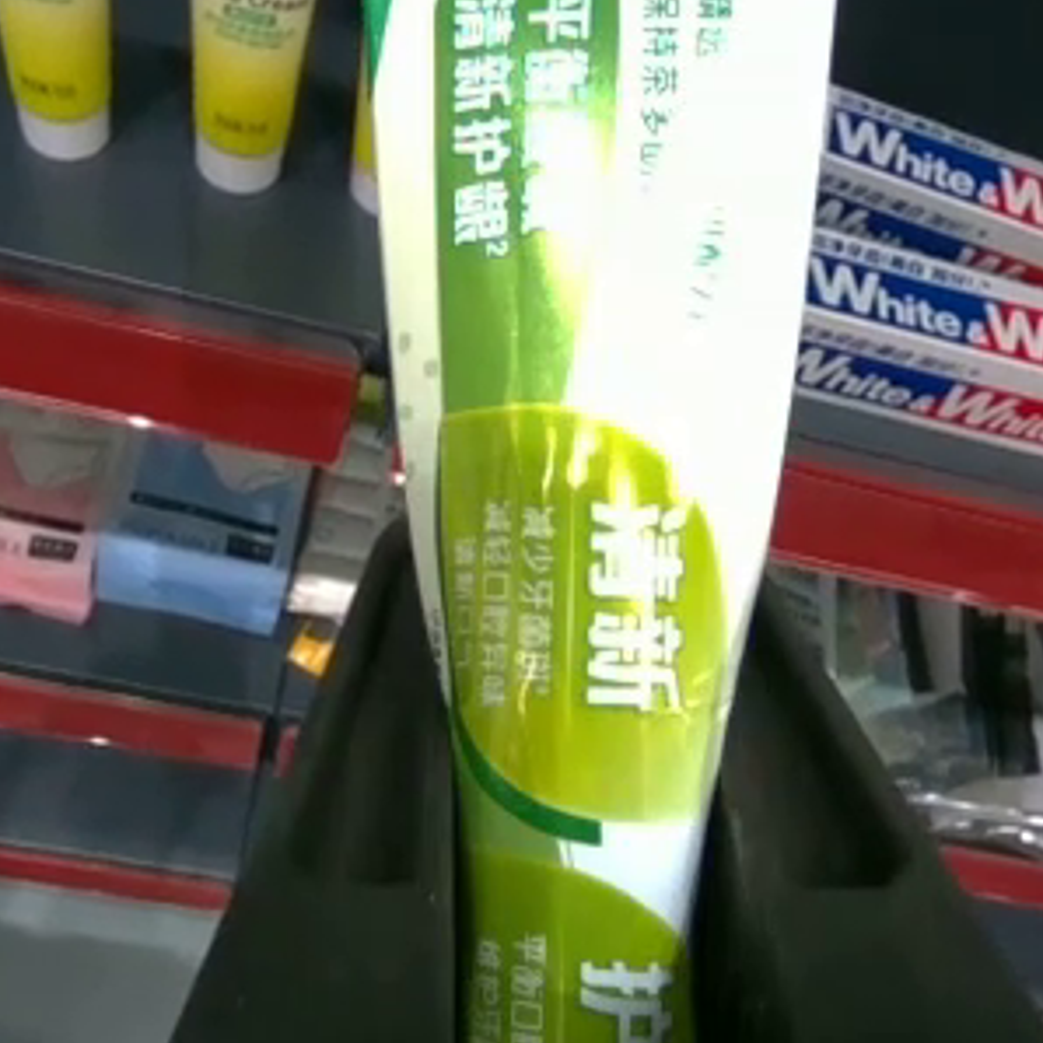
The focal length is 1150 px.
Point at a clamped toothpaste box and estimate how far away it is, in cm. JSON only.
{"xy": [939, 348], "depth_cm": 36.6}
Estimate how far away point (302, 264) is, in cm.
37.2
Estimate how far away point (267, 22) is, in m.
0.32
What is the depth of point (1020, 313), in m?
0.38
